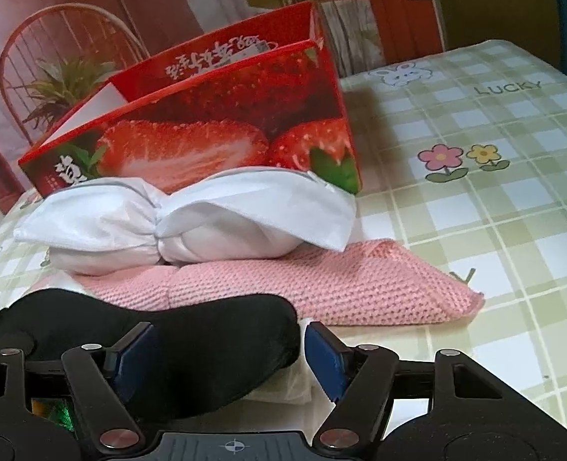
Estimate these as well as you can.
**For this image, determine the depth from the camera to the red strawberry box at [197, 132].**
Around 26.5 cm.

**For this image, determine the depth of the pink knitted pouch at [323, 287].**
Around 20.8 cm.

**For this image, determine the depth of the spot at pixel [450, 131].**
Around 32.1 cm.

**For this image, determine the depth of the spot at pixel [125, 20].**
Around 53.6 cm.

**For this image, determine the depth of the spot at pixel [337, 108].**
Around 24.7 cm.

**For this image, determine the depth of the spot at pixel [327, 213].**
Around 22.0 cm.

